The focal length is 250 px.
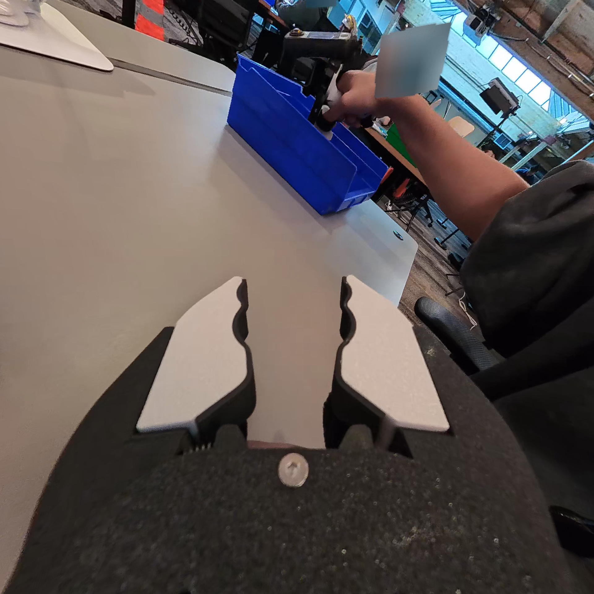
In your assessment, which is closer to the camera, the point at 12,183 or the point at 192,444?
the point at 192,444

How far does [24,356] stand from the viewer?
0.140m

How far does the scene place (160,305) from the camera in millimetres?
199

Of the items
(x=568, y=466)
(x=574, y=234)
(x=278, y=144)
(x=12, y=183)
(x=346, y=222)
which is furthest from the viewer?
(x=346, y=222)

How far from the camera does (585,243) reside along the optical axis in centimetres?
27.1

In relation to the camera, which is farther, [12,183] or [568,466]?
[568,466]

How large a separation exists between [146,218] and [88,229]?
5.0cm

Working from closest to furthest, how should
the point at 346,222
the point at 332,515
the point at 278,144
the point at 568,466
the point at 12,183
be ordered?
the point at 332,515
the point at 12,183
the point at 568,466
the point at 278,144
the point at 346,222

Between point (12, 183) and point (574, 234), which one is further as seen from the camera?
point (574, 234)

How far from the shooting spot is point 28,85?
26.3 centimetres

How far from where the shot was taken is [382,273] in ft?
1.499

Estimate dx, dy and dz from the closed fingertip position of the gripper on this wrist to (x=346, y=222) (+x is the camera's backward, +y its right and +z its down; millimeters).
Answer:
(-362, 102, -141)

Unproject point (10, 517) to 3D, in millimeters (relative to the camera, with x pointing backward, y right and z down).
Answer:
(-108, -124, 95)

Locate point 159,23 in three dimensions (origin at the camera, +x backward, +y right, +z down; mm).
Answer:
(-1414, -778, -1549)

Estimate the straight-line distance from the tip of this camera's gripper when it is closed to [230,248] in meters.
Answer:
0.162

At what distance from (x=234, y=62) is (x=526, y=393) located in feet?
12.626

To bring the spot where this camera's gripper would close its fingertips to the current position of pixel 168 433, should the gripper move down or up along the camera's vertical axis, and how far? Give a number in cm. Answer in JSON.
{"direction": "down", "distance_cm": 4.2}

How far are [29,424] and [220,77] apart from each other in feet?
2.592

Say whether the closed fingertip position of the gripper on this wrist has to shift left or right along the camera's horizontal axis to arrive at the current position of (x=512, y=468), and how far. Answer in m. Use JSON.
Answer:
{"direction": "right", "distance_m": 0.047}

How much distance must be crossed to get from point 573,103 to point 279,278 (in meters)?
7.459

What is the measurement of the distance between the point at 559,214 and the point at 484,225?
0.278 feet

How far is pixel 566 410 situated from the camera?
9.79 inches

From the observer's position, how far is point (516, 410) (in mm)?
286

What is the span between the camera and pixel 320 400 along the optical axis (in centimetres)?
22.6

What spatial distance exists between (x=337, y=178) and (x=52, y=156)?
1.145 feet

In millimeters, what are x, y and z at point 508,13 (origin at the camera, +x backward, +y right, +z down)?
(-4432, 3755, -5042)

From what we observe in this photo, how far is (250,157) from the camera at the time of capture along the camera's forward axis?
1.467 feet
